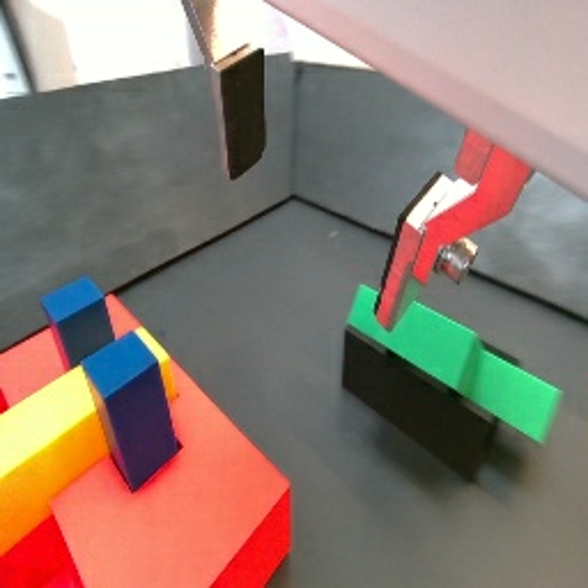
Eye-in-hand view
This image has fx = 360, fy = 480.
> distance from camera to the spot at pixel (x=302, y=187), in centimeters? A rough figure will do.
63
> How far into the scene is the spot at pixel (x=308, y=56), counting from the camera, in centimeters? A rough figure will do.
75
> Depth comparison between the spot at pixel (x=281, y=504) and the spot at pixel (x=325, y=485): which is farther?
spot at pixel (x=325, y=485)
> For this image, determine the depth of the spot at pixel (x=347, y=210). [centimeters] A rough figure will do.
57
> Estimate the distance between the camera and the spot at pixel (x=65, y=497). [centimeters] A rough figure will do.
20
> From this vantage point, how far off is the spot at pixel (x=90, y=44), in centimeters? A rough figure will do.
84
